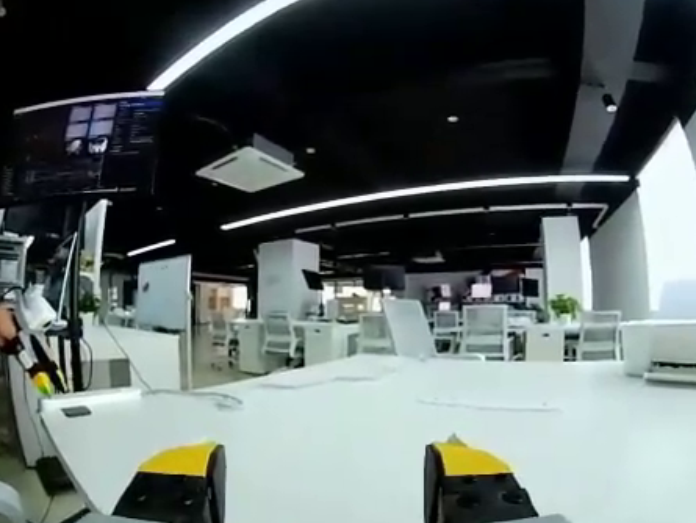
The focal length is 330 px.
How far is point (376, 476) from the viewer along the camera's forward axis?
304mm

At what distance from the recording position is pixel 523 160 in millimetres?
3642

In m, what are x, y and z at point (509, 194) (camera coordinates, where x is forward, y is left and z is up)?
(4.570, -2.468, 1.065)

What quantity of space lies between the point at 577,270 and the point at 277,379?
5.614 meters

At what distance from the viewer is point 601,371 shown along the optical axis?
2.365 ft

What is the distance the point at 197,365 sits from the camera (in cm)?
443.0

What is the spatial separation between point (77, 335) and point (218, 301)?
439.8 cm

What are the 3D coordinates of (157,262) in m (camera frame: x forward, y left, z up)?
(2.616, 1.708, 0.029)

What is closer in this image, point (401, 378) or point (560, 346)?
point (401, 378)

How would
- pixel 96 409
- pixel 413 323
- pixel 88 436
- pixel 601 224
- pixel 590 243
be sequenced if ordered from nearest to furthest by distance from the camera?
pixel 88 436 → pixel 96 409 → pixel 413 323 → pixel 601 224 → pixel 590 243

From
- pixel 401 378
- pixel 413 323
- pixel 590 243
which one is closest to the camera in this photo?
pixel 401 378

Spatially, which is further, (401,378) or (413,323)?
(413,323)

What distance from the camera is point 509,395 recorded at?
614mm

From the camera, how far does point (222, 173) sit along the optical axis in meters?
3.485

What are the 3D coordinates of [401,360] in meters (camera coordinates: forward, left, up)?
(1.150, -0.197, -0.357)

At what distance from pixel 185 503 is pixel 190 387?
2.602m

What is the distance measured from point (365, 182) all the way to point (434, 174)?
37.43 inches

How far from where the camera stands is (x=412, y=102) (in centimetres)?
281.4

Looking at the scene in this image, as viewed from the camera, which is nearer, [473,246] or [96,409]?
[96,409]

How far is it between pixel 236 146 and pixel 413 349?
262.0 cm

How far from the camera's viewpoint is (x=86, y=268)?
259.5 centimetres

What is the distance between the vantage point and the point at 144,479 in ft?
0.211

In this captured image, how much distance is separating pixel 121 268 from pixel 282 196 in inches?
121.44
